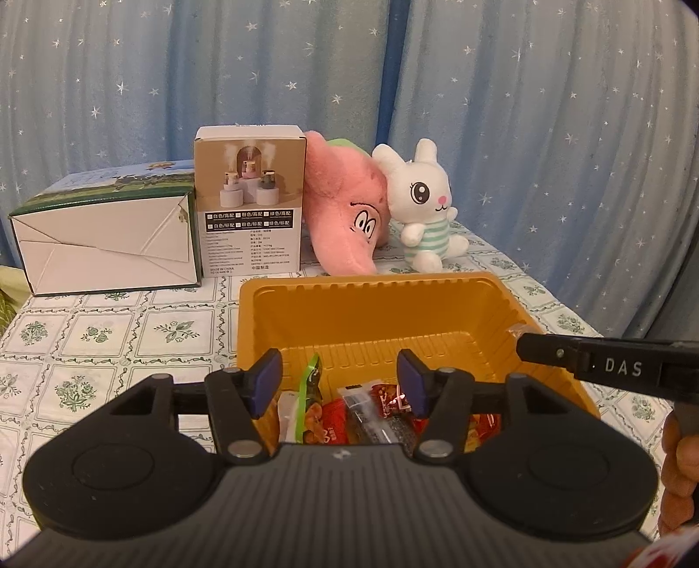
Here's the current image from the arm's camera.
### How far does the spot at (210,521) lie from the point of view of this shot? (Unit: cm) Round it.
The camera is 4 cm from the spot at (210,521).

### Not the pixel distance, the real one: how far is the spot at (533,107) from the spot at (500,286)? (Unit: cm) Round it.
It's about 56 cm.

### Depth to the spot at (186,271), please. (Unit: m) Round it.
I'd say 0.37 m.

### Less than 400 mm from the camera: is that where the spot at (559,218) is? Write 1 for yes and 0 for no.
0

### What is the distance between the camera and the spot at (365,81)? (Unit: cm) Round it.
It's about 51 cm away.

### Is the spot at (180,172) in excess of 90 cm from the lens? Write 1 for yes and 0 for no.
0

